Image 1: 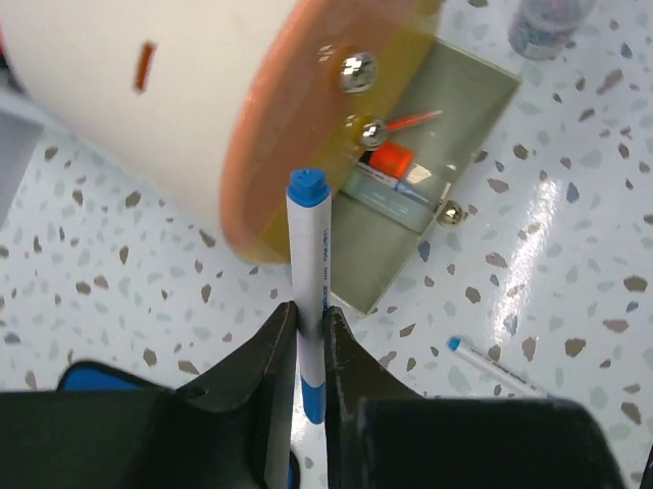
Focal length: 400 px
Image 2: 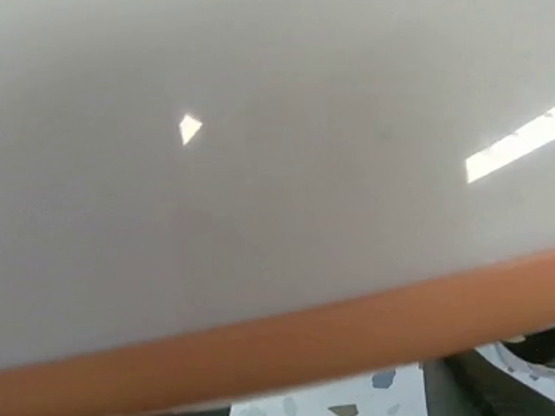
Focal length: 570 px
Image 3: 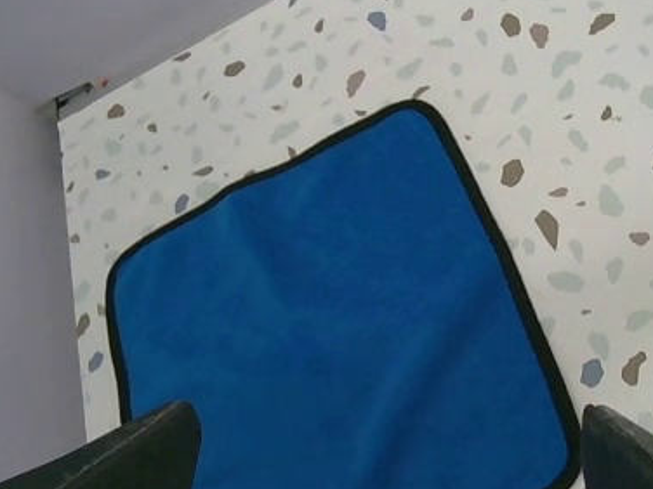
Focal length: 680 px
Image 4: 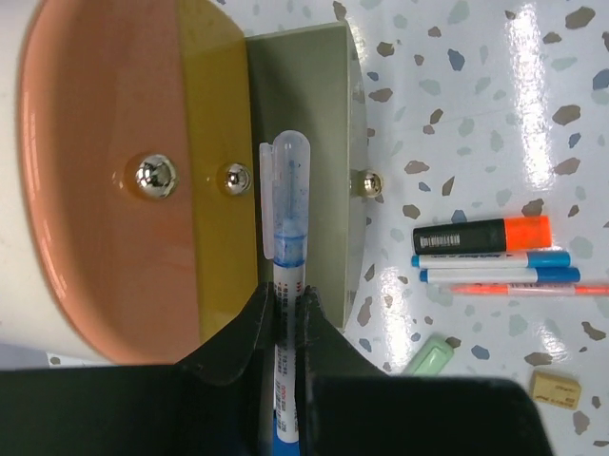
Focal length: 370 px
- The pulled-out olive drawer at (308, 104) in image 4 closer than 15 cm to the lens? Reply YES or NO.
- NO
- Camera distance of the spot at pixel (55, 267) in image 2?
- Roughly 8.1 cm from the viewpoint.
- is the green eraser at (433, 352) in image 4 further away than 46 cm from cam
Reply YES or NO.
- NO
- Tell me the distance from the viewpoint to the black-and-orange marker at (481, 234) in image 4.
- It's about 30.4 cm away.
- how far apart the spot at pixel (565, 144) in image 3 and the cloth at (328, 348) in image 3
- Approximately 19.2 cm.
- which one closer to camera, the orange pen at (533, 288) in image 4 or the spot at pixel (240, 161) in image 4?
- the spot at pixel (240, 161) in image 4
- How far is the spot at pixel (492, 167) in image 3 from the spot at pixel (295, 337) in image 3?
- About 16.4 cm apart.
